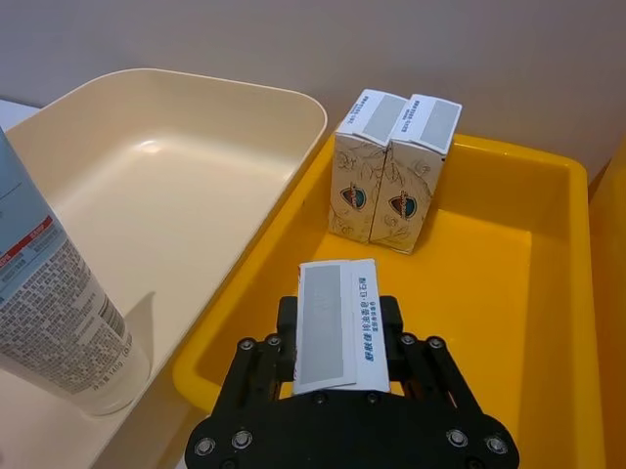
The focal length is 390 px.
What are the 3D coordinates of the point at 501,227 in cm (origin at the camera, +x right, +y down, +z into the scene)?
(15.4, -0.6, 31.6)

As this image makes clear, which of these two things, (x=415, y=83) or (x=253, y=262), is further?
(x=415, y=83)

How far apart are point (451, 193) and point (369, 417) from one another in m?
0.243

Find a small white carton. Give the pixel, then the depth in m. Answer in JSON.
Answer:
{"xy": [336, 327], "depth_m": 0.151}

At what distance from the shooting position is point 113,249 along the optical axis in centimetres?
32.4

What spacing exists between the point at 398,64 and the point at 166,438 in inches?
11.14

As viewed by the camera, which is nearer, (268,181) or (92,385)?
(92,385)

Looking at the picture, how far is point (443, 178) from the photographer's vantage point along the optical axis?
12.24 inches

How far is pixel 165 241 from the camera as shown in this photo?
328 mm

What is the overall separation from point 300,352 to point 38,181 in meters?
0.325

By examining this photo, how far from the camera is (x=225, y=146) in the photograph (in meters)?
0.395

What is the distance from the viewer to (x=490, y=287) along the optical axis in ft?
0.918

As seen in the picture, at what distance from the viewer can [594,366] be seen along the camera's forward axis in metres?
0.170

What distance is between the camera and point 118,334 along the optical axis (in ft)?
0.700

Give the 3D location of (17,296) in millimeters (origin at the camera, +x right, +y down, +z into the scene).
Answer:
(-125, 26, 160)

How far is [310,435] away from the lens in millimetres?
108

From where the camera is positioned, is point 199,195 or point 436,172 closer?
point 436,172

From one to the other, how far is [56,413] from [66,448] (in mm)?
25
